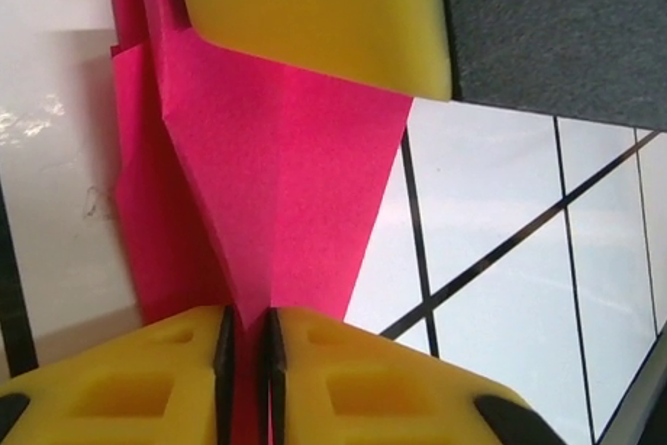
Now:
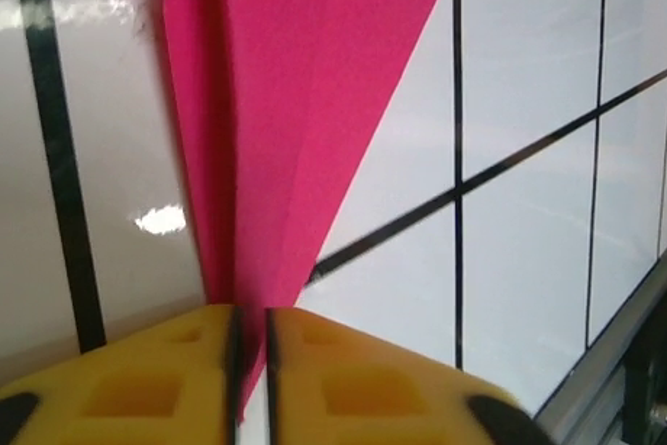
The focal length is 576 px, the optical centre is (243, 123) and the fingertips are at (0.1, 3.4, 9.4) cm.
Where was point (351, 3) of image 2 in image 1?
[306, 155]
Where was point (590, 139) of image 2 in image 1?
[562, 230]
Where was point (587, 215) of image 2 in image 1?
[573, 301]
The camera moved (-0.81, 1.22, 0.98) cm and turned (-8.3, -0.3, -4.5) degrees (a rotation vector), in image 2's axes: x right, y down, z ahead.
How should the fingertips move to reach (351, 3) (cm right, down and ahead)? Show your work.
Match in image 1: (306, 155)
Lens distortion: small
Without the rotation = (306, 155) rotated by (8.3, 0.3, 4.5) degrees = (310, 76)
Shift in y = 76 − 3 = 73 px
Pixels from centre = 76 − 123 = -47 px
Depth = (focal length × move down − pixels from centre × move ahead) / shift = (576 × 1.22 − (-47) × 0.98) / 73 = (702.72 − (-46.06)) / 73 = 748.78 / 73 = 10.3 cm
Right of the camera = (x − centre x) × depth / focal length = (351 − 243) × 10.3 / 576 = 1.9 cm
Down from the camera = (y − centre y) × depth / focal length = (3 − 123) × 10.3 / 576 = -2.1 cm
Offset = (right, down, depth) − fingertips = (1.9, -2.1, 10.3) − (0.1, 3.4, 9.4) = (1.8, -5.5, 0.9) cm
Between the fingers? no
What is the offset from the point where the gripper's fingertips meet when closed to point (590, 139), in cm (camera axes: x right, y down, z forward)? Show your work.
Match in image 1: (562, 230)
Lens distortion: small
Without the rotation = (562, 230) rotated by (8.3, 0.3, 4.5) degrees = (554, 170)
Shift in x = 554 − 590 = -36 px
Pixels from centre = 554 − 243 = 311 px
Depth = (focal length × move right − pixels from centre × move ahead) / shift = (576 × (-0.81) − 311 × 0.98) / (-36) = (-466.56 − 304.78) / (-36) = -771.34 / (-36) = 21.4 cm
Right of the camera ≈ 13.1 cm
Down from the camera ≈ 0.6 cm
Offset = (right, down, depth) − fingertips = (13.1, 0.6, 21.4) − (0.1, 3.4, 9.4) = (13.0, -2.8, 12.0) cm
Between the fingers? no
